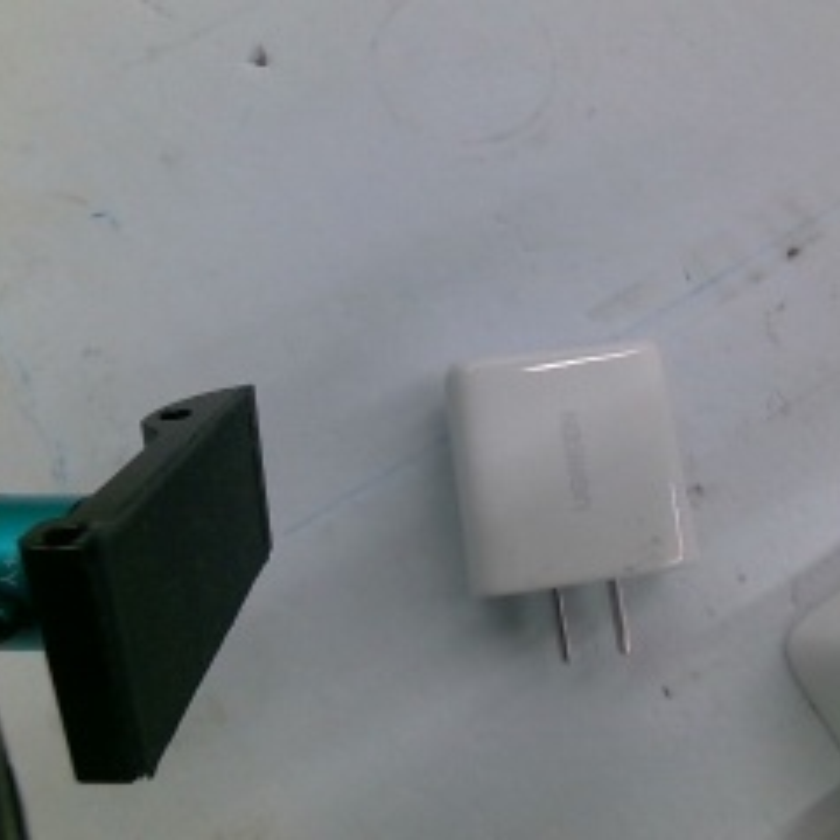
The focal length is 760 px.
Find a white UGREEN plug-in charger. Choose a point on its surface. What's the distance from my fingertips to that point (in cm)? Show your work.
Where the fingertips would meet: pixel (558, 470), depth ≈ 11.4 cm
White UGREEN plug-in charger: pixel (572, 498), depth ≈ 15.3 cm
Forward = object depth - fingertip depth = 15.3 - 11.4 = 3.9 cm
Right of the fingertips ≈ 0.6 cm
Down from the fingertips ≈ 0.8 cm
Total distance = √(forward² + right² + down²) = √(3.9² + 0.6² + 0.8²) = 4.0 cm
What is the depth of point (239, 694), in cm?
16.5
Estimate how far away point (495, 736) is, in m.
0.167
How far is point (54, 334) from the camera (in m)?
0.180
